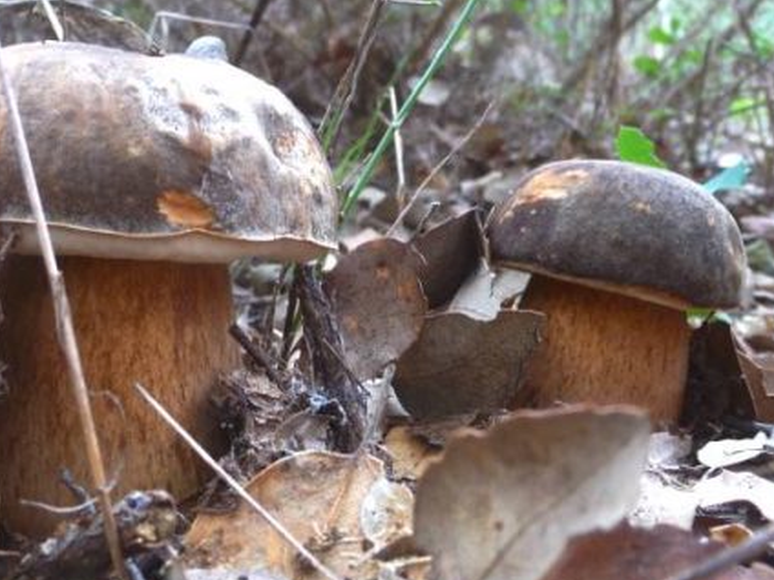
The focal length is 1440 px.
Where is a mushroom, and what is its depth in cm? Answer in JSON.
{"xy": [126, 248], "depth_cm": 32.2}
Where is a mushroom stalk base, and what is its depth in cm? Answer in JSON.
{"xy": [117, 358], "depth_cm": 35.9}
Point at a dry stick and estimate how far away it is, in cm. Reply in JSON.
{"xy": [243, 493], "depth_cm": 31.2}
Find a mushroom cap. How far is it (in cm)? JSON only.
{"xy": [143, 155], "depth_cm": 31.8}
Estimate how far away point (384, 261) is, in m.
0.406
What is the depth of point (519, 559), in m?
0.256
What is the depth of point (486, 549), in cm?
25.9
